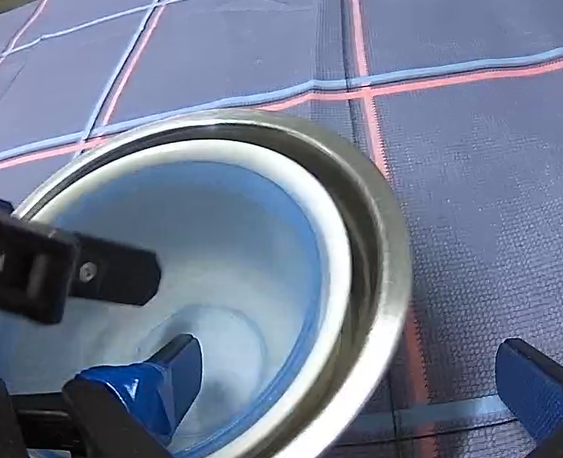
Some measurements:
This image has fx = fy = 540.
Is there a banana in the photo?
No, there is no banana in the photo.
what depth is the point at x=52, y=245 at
Around 124 mm.
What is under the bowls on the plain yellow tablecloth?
The cloth is dark blue with stripes, not plain yellow.
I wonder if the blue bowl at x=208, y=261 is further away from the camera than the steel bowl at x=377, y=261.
yes
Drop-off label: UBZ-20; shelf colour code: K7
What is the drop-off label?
The drop-off label is UBZ-20.
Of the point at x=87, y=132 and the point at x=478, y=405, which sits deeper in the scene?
The point at x=87, y=132 is farther.
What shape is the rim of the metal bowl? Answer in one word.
Round
